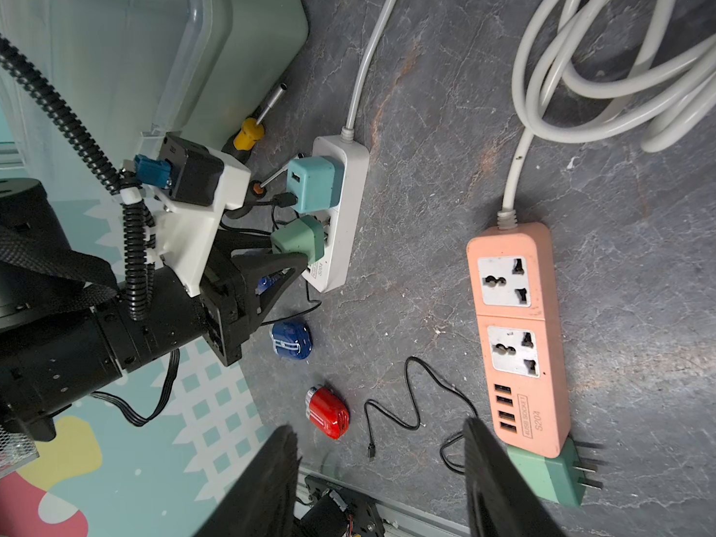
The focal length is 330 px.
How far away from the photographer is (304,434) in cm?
60.9

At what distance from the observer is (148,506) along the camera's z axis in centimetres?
67.2

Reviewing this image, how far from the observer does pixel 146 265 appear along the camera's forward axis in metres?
0.21

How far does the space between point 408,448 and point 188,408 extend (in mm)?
566

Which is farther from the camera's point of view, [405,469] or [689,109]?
[405,469]

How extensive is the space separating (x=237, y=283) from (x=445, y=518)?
0.36 m

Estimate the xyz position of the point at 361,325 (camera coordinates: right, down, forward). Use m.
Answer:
(0.005, 0.064, 0.399)

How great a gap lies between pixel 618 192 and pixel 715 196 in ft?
0.14

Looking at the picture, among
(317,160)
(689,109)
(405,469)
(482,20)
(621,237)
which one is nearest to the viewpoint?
(689,109)

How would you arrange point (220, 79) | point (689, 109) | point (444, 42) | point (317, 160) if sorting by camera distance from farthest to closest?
point (220, 79) > point (317, 160) > point (444, 42) > point (689, 109)

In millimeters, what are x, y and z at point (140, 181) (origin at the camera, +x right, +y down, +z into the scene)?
(-125, -47, 196)

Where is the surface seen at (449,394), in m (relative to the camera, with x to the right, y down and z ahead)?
(0.094, 0.119, 0.327)

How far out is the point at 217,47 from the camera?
281 mm

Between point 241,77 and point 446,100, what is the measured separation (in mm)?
217

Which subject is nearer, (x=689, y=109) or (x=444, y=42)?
(x=689, y=109)

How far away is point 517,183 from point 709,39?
0.363ft

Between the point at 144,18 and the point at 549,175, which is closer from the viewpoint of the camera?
the point at 549,175

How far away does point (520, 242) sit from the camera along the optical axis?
21.0 cm

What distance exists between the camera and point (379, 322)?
0.37 meters

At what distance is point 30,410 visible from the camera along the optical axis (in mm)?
200

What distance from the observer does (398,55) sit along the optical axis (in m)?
0.27

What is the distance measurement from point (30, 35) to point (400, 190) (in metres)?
0.28

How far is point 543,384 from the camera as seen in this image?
226 mm
